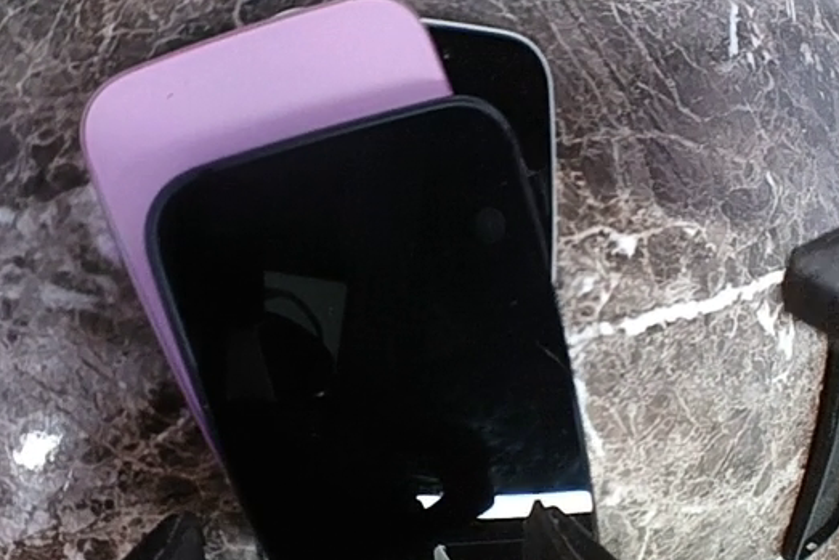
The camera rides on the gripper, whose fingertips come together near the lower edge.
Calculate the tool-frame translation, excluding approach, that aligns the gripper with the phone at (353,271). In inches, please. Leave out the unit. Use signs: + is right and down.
[-0.1, -1.8]
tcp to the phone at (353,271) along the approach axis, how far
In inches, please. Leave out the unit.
0.8
